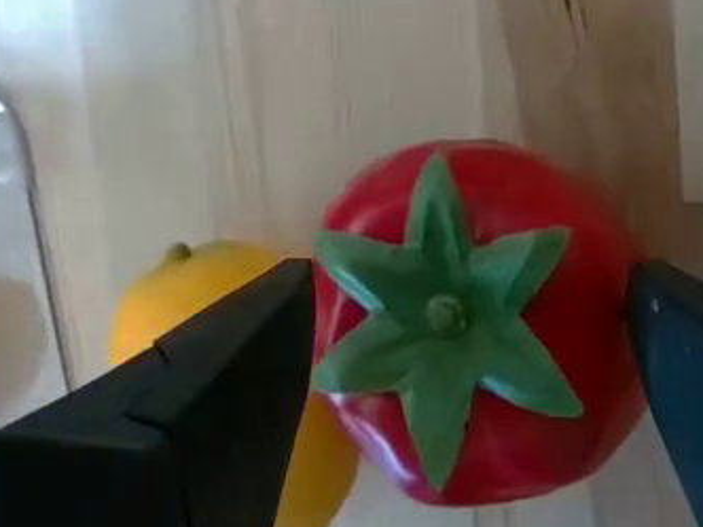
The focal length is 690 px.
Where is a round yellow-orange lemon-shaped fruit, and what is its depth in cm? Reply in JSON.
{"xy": [197, 274], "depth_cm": 15.9}
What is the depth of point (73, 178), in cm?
22.6
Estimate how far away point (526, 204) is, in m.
0.112
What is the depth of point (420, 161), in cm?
11.9
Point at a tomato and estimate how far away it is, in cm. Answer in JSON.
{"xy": [477, 373], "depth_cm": 10.2}
